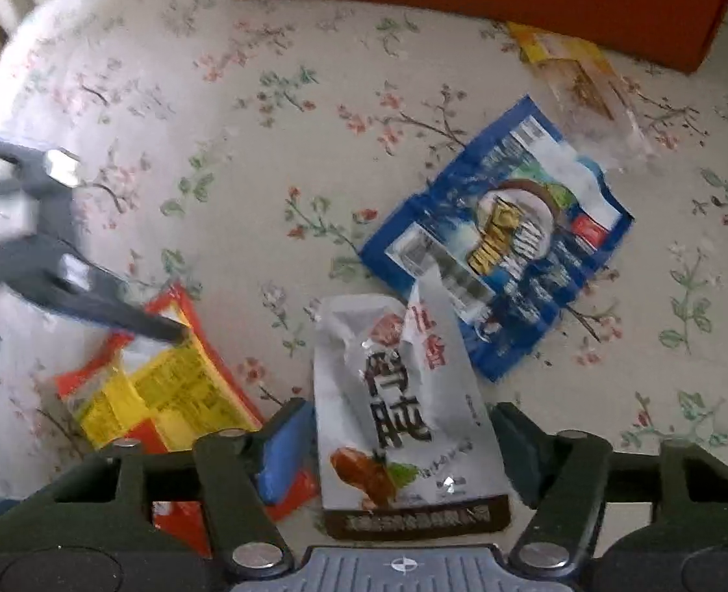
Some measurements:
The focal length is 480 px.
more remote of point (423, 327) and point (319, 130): Point (319, 130).
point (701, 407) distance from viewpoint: 14.5 centimetres.
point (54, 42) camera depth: 29.1 centimetres.
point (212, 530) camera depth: 6.2 centimetres.
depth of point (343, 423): 15.9 centimetres.
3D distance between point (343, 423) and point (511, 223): 9.1 centimetres.
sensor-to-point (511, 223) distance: 16.5 centimetres.
